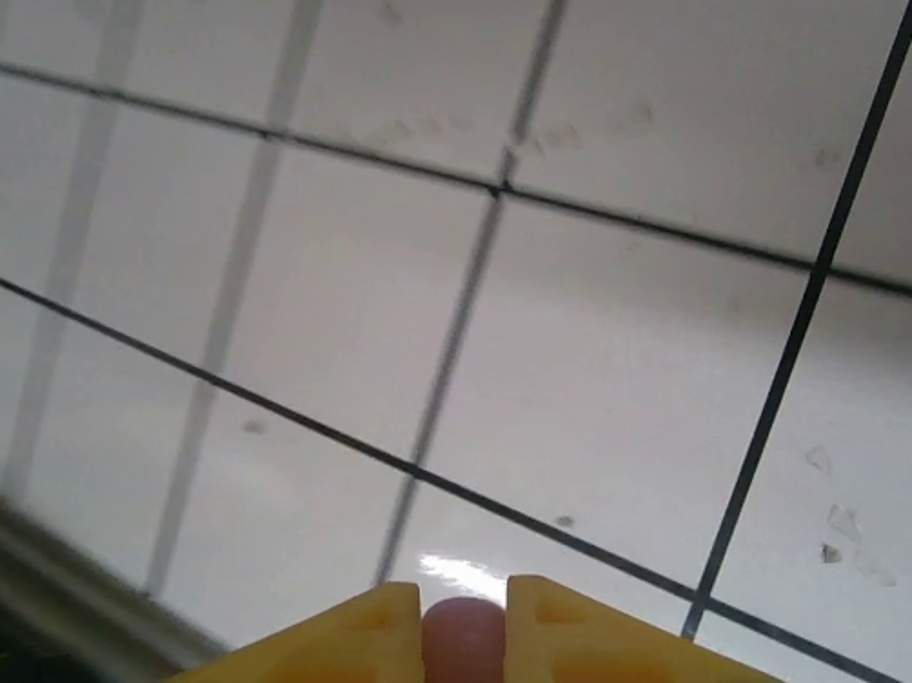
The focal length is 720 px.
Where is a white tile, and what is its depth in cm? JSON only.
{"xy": [725, 40], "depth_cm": 20.8}
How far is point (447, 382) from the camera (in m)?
0.245
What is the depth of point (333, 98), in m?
0.267
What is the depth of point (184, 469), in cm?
29.5
